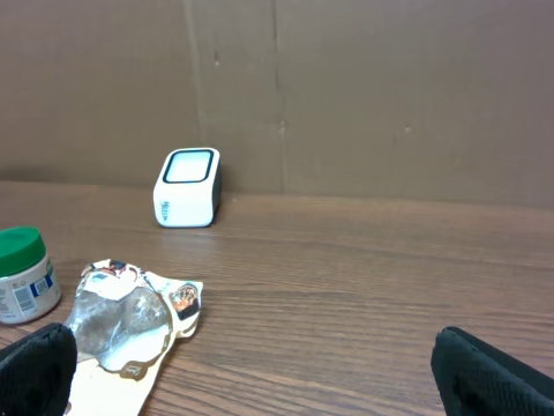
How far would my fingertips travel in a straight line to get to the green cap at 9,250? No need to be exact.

37 cm away.

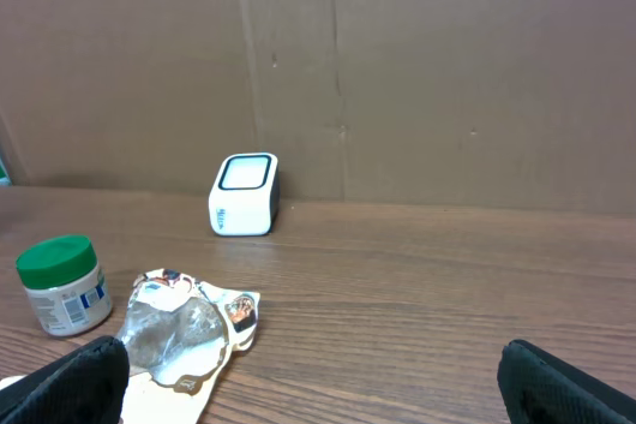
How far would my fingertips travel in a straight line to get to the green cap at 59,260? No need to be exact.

37 cm away.

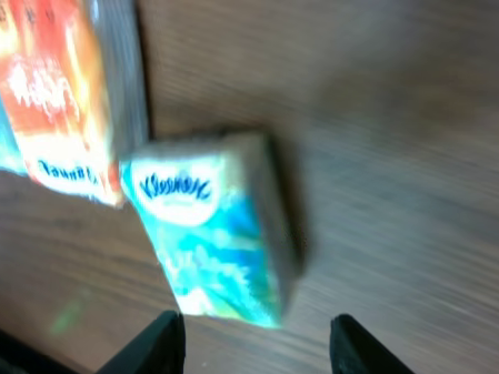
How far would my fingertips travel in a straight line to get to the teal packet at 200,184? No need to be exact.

5 cm away.

